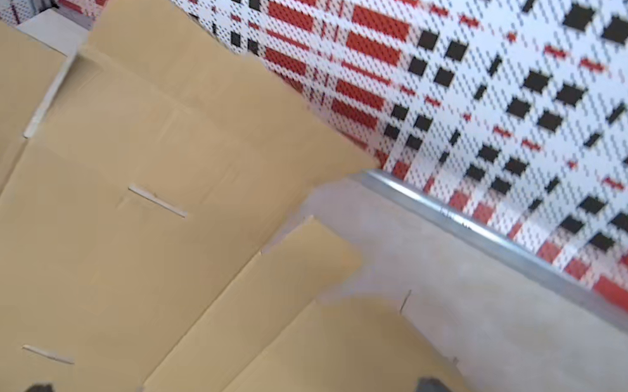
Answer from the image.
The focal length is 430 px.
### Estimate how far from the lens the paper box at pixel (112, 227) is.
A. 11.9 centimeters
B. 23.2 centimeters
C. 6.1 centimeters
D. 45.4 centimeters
B

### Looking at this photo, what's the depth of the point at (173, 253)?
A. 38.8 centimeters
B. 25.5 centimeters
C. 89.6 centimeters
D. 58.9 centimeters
B

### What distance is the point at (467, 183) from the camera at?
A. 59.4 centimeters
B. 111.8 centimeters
A

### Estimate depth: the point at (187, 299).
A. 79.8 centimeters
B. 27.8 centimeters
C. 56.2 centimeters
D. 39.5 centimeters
B

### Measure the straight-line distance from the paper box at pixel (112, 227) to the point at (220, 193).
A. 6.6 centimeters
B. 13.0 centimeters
A

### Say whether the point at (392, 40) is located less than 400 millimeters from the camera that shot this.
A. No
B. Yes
A

